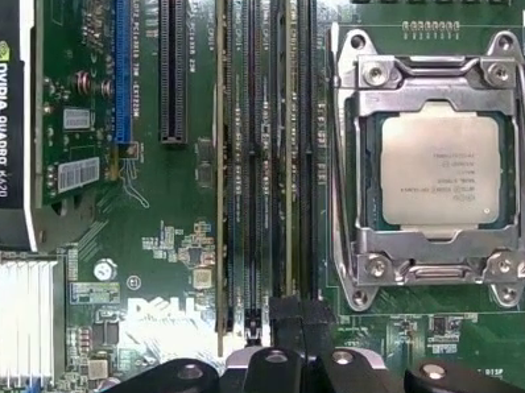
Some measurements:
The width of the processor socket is 4.4 centimeters.
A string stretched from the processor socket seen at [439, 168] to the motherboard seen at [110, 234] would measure 12.1 centimeters.
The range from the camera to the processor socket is 18.7 centimeters.
